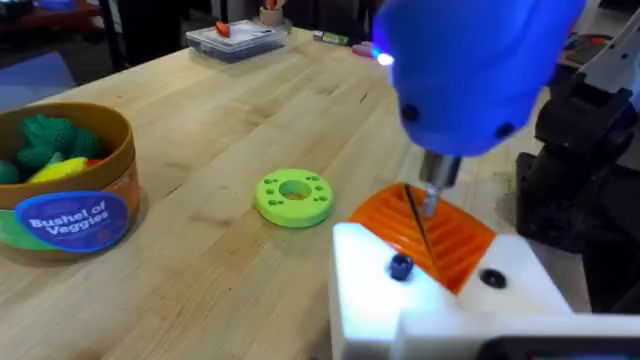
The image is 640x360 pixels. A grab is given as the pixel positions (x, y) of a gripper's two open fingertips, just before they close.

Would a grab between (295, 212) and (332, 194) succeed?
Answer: No

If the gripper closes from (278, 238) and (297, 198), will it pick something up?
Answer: Yes

